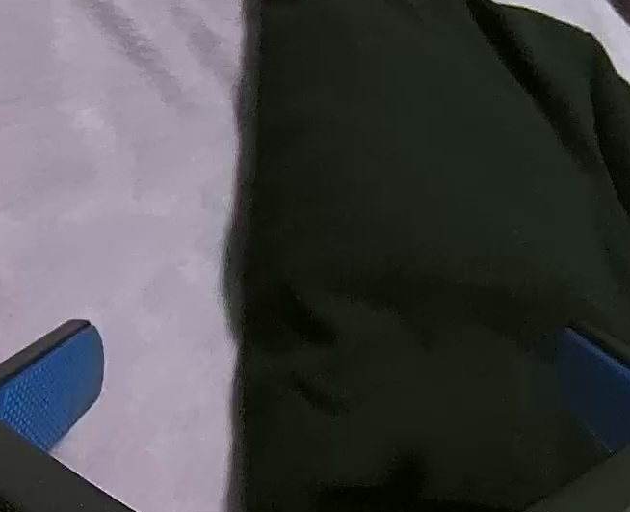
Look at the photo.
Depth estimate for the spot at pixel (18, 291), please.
Roughly 6.9 inches.
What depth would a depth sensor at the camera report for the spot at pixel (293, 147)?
Roughly 8.6 inches.
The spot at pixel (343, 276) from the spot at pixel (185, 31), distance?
Roughly 4.4 inches.
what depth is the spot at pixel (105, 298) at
Roughly 7.5 inches.
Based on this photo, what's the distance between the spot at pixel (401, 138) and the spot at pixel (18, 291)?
Roughly 5.3 inches.
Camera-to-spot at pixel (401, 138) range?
Roughly 9.5 inches.
